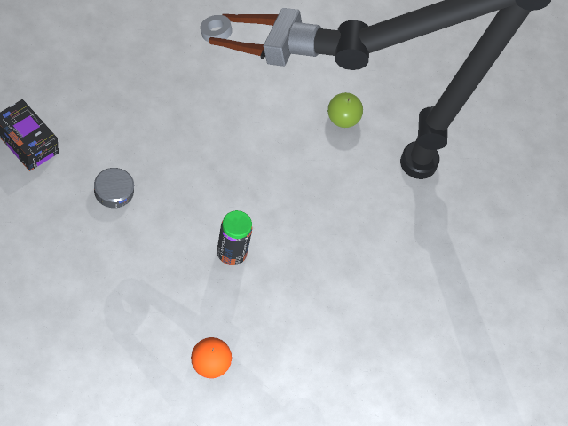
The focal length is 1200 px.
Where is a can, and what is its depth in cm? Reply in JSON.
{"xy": [114, 187], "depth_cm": 254.9}
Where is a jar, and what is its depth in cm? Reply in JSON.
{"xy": [234, 238], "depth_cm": 242.7}
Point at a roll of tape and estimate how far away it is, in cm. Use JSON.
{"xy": [216, 22], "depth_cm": 238.2}
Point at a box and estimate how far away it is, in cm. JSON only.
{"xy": [27, 135], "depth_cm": 255.3}
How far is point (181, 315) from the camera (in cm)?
246.2
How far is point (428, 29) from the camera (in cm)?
222.1
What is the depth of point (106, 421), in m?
2.332
